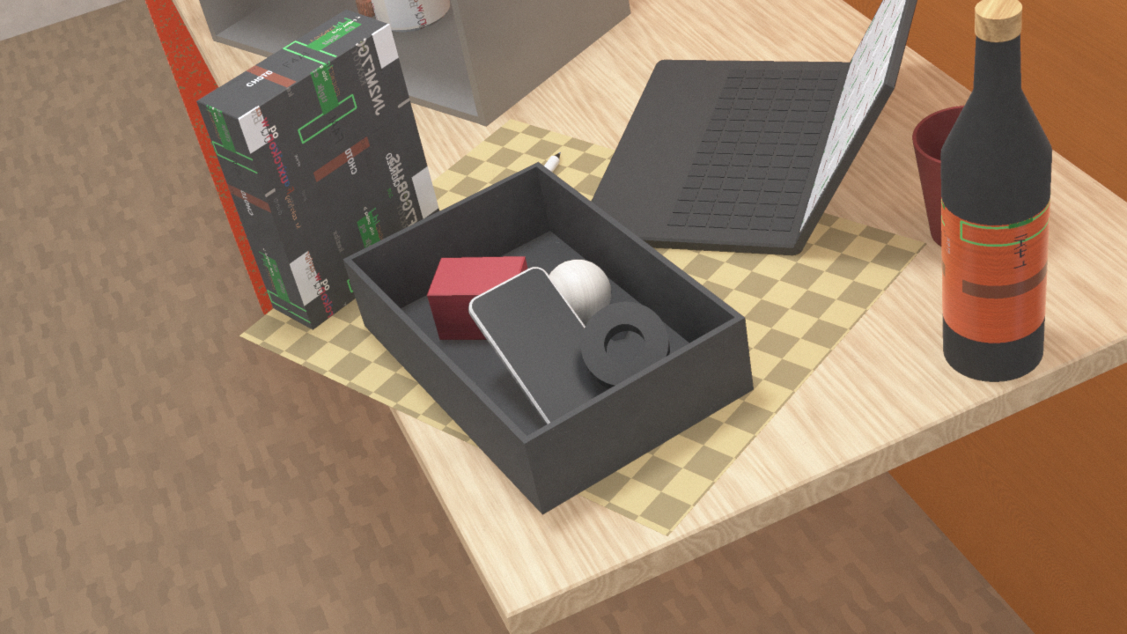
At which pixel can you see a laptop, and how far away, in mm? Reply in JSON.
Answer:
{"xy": [749, 144], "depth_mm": 1443}

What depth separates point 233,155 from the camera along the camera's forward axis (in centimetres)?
126.1

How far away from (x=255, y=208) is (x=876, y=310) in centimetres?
52.6

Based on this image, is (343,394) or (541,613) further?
(343,394)

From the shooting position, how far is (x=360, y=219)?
135.2 cm

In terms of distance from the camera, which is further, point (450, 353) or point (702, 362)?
point (450, 353)

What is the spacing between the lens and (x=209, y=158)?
2733 millimetres

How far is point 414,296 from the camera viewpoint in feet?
4.452

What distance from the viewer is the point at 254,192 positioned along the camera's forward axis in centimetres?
127.4

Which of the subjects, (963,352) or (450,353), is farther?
(450,353)

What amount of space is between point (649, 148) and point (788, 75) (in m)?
0.173

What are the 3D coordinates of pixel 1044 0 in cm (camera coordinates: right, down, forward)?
(47.9, -31.5, 151.9)

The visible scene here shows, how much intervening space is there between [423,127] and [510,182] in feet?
0.879

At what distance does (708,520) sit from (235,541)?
1547 mm

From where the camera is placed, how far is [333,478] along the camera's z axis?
2574 mm

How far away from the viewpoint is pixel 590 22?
5.422ft

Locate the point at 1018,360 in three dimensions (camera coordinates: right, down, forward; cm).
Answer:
(34.4, 3.3, 115.4)

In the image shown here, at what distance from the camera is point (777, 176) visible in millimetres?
1397
